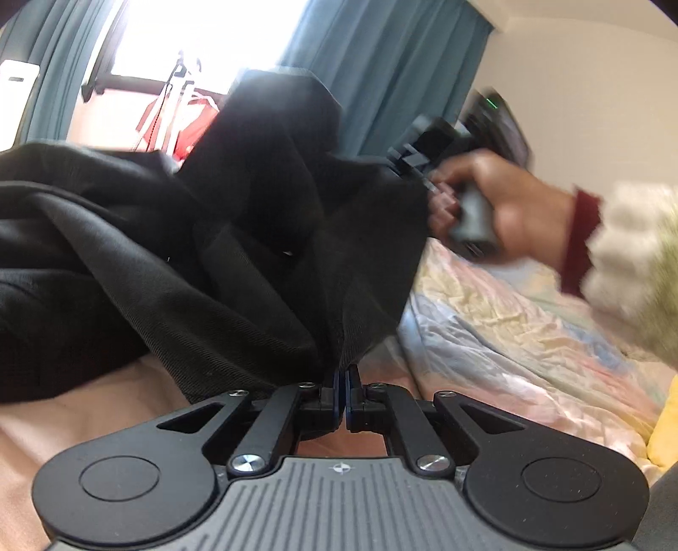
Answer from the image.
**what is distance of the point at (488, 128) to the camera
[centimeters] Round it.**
The camera is 24 cm from the point at (488, 128).

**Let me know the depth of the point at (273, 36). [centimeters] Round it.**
That's 137 cm.

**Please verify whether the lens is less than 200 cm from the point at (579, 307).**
Yes

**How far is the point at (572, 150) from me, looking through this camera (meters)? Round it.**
I'd estimate 1.25 m.

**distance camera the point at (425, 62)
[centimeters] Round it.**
The camera is 164 cm from the point at (425, 62).

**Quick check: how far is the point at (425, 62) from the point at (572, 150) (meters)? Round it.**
approx 1.11 m

